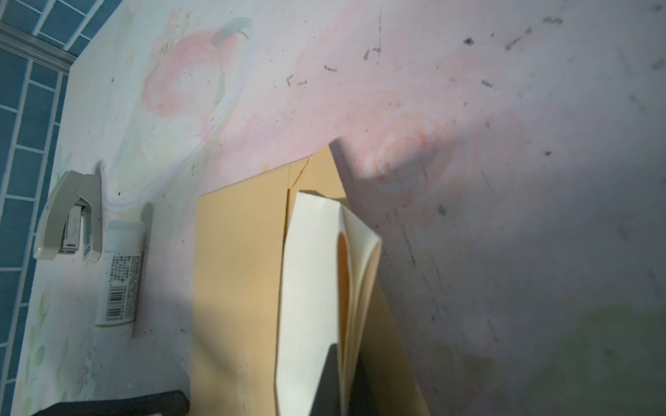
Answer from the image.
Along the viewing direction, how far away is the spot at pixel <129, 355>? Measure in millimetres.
Approx. 220 mm.
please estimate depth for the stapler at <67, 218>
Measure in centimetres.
Approx. 28.3 cm.
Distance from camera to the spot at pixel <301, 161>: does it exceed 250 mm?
No.
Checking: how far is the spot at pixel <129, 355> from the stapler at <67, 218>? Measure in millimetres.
Approx. 173 mm.
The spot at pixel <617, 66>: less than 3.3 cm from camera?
No.
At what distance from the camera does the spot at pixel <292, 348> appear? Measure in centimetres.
Approx. 11.8 cm.
